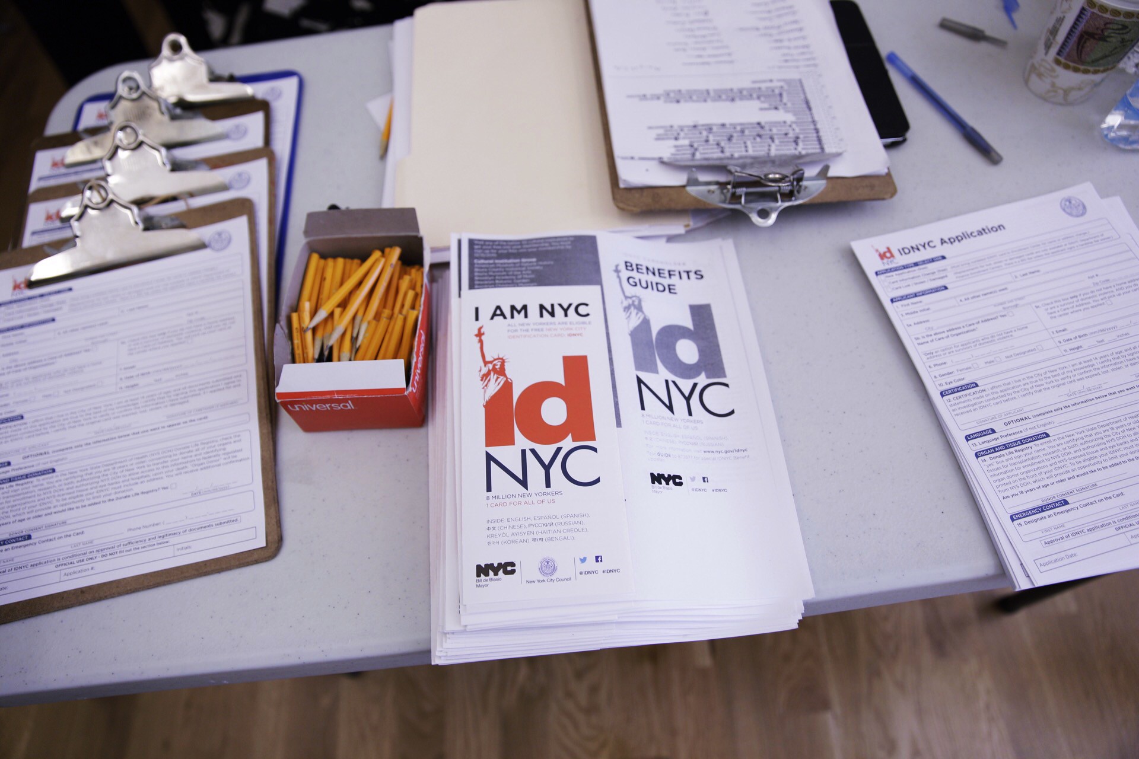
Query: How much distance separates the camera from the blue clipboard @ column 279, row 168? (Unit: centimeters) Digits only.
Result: 57.2
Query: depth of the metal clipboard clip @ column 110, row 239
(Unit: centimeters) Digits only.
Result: 51.5
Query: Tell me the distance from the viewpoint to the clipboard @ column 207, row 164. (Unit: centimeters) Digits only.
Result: 56.2
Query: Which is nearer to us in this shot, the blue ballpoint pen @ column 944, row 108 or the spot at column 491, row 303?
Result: spot at column 491, row 303
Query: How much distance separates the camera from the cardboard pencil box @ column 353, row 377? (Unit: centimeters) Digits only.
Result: 42.6
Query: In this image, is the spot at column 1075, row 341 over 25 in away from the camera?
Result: No.
